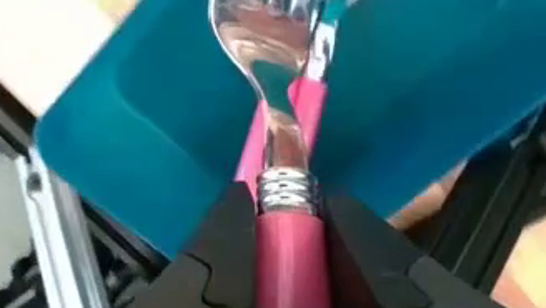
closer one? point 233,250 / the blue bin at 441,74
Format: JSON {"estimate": "point 233,250"}
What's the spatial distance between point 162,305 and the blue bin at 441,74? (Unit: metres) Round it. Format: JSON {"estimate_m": 0.22}
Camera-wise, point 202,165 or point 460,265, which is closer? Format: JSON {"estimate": "point 460,265"}
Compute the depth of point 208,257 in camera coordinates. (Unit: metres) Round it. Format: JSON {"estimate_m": 0.07}
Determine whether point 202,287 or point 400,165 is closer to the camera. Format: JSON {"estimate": "point 202,287"}
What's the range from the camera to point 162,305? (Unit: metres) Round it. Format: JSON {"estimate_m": 0.06}
